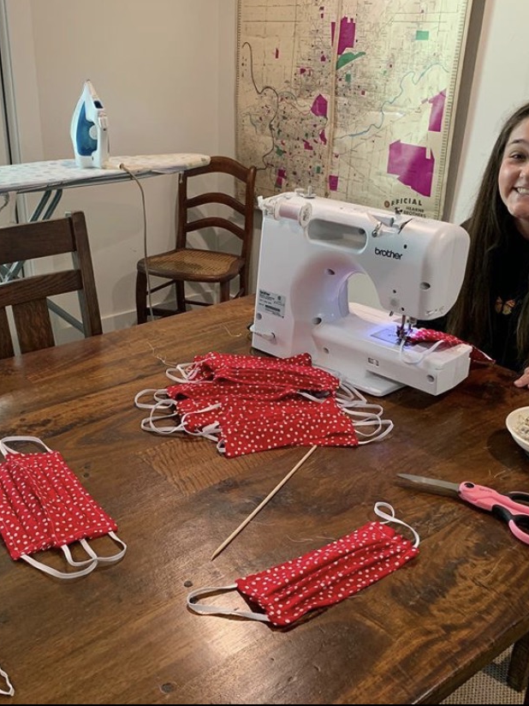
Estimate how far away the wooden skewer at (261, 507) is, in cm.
102.5
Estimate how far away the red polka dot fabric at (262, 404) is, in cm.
129.5
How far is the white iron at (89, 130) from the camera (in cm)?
255.9
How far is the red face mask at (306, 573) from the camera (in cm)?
88.5
